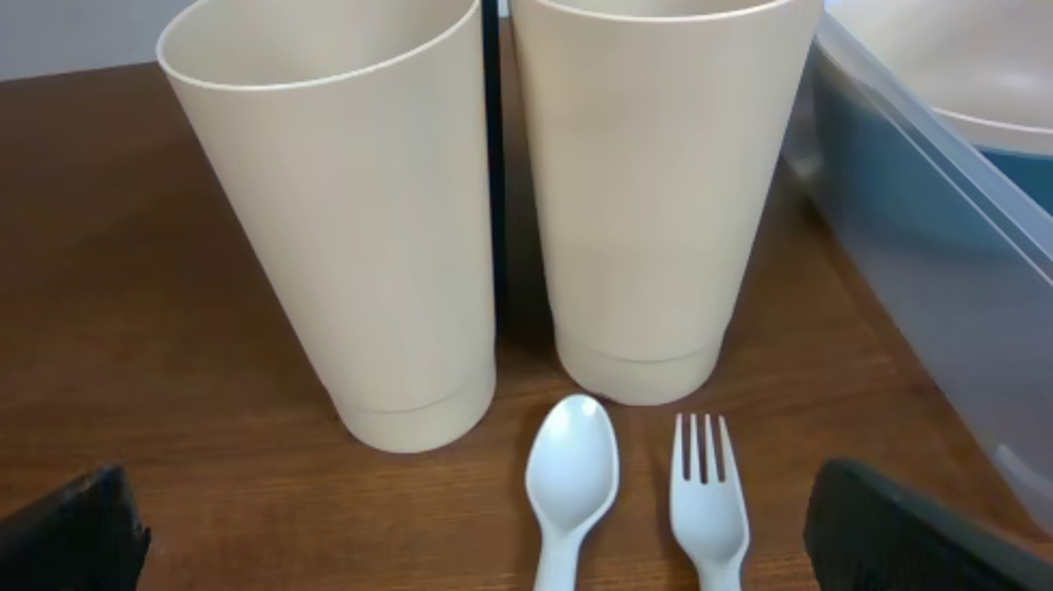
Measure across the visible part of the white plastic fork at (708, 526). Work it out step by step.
Actual size ≈ 2.5 cm
Endpoints: (672, 526), (747, 526)
Size in the image = 747 - 672 = 75 px
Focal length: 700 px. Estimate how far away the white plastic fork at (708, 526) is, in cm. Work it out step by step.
Distance = focal length · actual size / size in the image = 700 · 2.5 / 75 = 23.3 cm
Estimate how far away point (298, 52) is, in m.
0.236
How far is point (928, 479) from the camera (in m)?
0.246
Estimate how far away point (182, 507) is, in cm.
27.0
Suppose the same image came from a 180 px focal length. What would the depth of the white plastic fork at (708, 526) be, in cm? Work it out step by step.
Distance = focal length · actual size / size in the image = 180 · 2.5 / 75 = 6.0 cm
